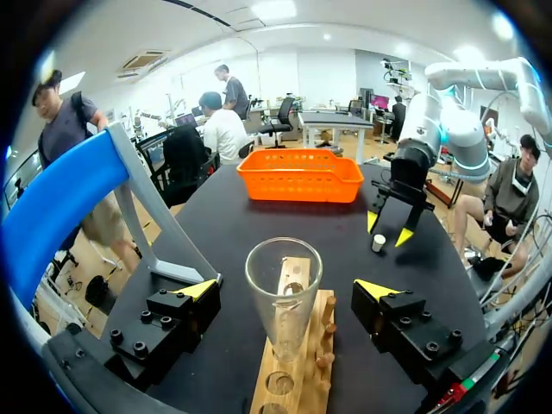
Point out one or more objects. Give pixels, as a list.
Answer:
- clear glass test tube [284, 294]

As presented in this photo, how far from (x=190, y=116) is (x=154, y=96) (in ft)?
12.346

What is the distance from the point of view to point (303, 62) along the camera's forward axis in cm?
351.1

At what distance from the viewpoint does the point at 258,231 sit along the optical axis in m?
0.371

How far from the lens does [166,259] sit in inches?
12.44

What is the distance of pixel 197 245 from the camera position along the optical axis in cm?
34.6

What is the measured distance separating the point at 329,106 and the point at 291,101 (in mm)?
995

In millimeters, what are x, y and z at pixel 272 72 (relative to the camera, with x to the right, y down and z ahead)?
(-331, -3792, 3762)

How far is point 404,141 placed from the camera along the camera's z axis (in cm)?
28.2

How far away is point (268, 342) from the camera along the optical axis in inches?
7.40

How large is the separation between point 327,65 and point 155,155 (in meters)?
4.922

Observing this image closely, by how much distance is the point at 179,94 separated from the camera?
13.886ft

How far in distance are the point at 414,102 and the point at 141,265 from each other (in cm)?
71.7

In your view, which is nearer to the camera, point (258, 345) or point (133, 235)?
point (258, 345)

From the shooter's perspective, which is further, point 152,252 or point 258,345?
point 152,252

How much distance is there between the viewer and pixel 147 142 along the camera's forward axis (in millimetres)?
858

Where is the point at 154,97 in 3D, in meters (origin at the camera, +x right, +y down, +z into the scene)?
(-3.714, -3.404, 3.399)

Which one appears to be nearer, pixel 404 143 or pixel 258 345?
pixel 258 345
